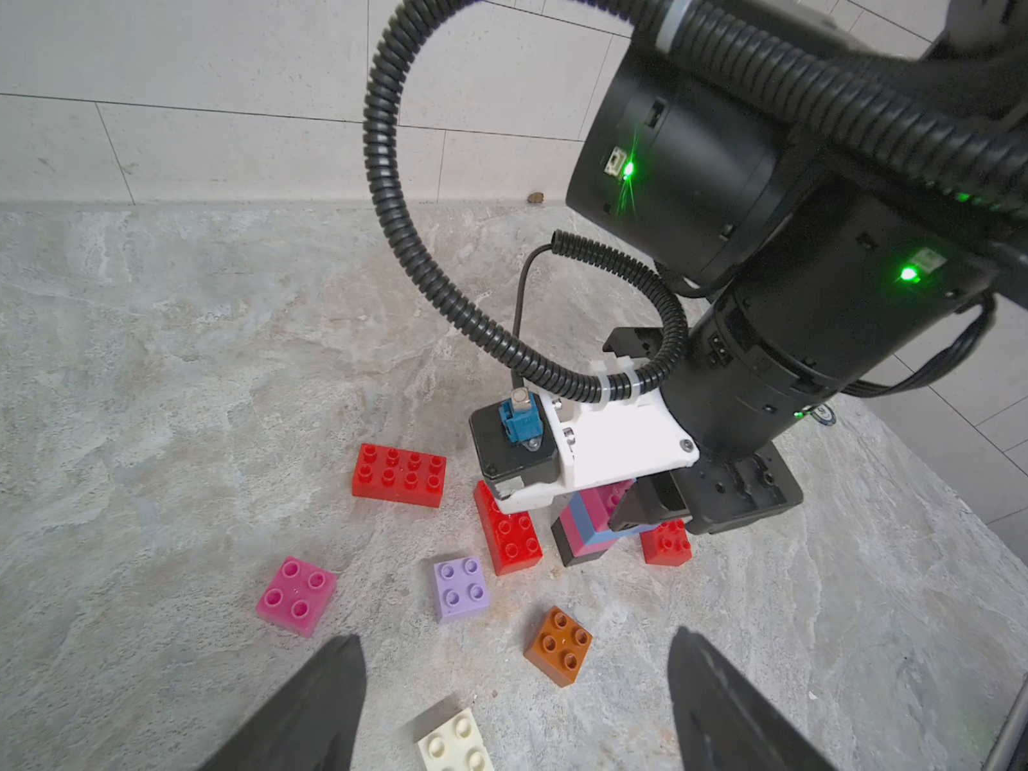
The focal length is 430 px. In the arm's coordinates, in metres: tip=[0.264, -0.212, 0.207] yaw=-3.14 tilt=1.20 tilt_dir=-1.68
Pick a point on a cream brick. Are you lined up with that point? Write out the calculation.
Cream brick: at (457, 741)
Where the gripper would land if lowered vertically: (422, 736)
Offset right in the image ~ 0.018 m
Offset up in the image ~ -0.002 m
Image right, in the arm's axes = (cos(yaw), sin(yaw)) = (cos(-3.14), sin(-3.14)) = (-1.000, -0.002)
Image up, in the arm's axes = (-sin(yaw), cos(yaw)) = (0.002, -1.000)
Move = offset right * image right + offset up * image up = 0.018 * (-1.000, -0.002) + (-0.002) * (0.002, -1.000) = (-0.018, 0.002) m
Goal = tip + move = (0.264, -0.212) + (-0.018, 0.002) = (0.246, -0.210) m
Distance to move = sqrt((-0.018)**2 + 0.002**2) = 0.018 m
Lined up (within 0.02 m)? 0.018 < 0.02, so yes
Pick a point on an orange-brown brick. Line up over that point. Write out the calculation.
Orange-brown brick: at (558, 644)
Where the gripper would land if lowered vertically: (422, 736)
Offset right in the image ~ 0.077 m
Offset up in the image ~ 0.045 m
Image right, in the arm's axes = (cos(yaw), sin(yaw)) = (cos(-3.14), sin(-3.14)) = (-1.000, -0.002)
Image up, in the arm's axes = (-sin(yaw), cos(yaw)) = (0.002, -1.000)
Move = offset right * image right + offset up * image up = 0.077 * (-1.000, -0.002) + 0.045 * (0.002, -1.000) = (-0.077, -0.045) m
Goal = tip + move = (0.264, -0.212) + (-0.077, -0.045) = (0.187, -0.257) m
Distance to move = sqrt((-0.077)**2 + (-0.045)**2) = 0.089 m
Lined up already (within 0.02 m)? 0.089 >= 0.02, so no
